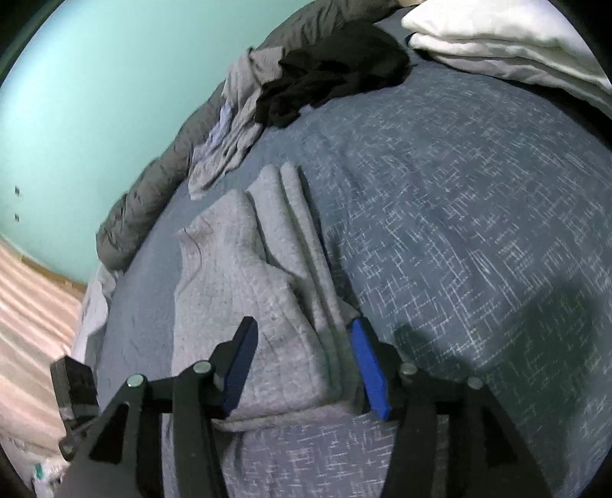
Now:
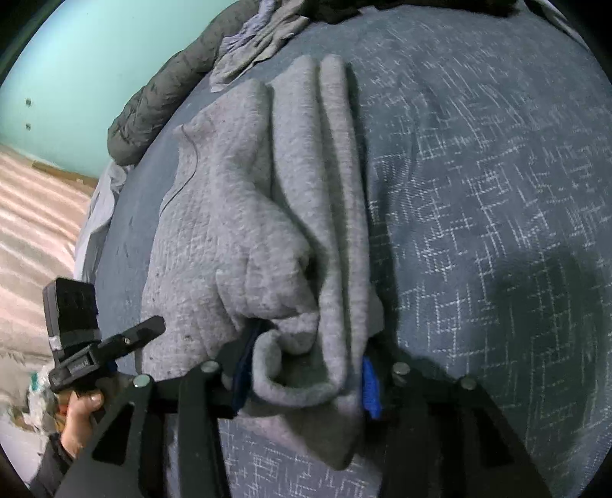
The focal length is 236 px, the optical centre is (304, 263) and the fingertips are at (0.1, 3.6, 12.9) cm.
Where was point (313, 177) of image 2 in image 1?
[293, 247]
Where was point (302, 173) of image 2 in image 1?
[287, 246]
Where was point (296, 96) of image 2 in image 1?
[271, 200]
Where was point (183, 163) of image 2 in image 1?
[187, 259]
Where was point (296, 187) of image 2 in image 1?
[284, 254]
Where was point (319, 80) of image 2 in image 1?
[283, 185]
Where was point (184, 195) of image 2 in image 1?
[197, 281]
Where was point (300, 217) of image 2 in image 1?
[289, 270]
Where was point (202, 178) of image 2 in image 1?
[210, 267]
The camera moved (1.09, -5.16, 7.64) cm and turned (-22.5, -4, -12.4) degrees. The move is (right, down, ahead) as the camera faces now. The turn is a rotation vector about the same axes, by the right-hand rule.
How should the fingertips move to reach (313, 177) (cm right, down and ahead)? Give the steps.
Same point in image 1: (293, 247)
Lens distortion: too large to triangulate
Depth ≈ 11.6 cm
Right of the camera ≈ 0.4 cm
Down from the camera ≈ -4.4 cm
Offset = (right, down, depth) − fingertips = (0.4, -4.4, 11.6) − (0.1, 3.6, 12.9) = (0.3, -8.0, -1.3) cm
Is that point where the fingertips would close? no
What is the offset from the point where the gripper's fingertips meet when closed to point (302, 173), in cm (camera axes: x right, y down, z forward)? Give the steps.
Same point in image 1: (287, 246)
Lens distortion: too large to triangulate
Depth ≈ 11.9 cm
Right of the camera ≈ -0.1 cm
Down from the camera ≈ -4.8 cm
Offset = (right, down, depth) − fingertips = (-0.1, -4.8, 11.9) − (0.1, 3.6, 12.9) = (-0.2, -8.4, -1.0) cm
Is that point where the fingertips would close? no
